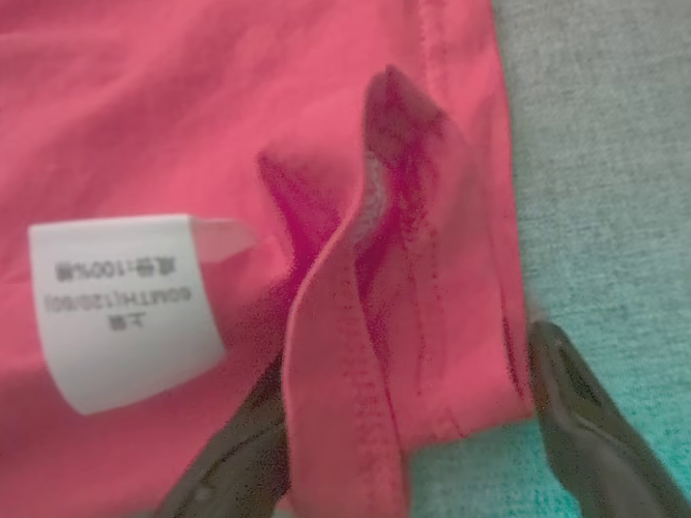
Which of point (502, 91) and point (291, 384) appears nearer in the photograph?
point (291, 384)

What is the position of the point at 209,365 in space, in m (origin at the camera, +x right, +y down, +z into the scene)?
(-0.023, 0.018, 0.090)

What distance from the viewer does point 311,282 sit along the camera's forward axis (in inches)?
3.27

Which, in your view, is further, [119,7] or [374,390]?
[119,7]

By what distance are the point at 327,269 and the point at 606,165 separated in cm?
6.3

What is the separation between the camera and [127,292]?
3.29 inches

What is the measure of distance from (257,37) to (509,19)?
60 millimetres

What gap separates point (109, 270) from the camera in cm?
8.4

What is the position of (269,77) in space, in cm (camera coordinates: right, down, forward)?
(-1.7, -4.3, 12.8)

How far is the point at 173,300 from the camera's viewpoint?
0.084 metres

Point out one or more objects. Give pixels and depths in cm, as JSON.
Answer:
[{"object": "label", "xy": [124, 306], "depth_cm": 8.4}]

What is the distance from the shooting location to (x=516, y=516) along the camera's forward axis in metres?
0.086

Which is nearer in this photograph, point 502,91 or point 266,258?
point 266,258

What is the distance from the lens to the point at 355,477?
0.086 m

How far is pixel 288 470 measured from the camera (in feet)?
0.280

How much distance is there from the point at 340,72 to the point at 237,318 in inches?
2.52

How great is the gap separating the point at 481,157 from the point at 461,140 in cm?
1.0

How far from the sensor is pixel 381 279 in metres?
0.098
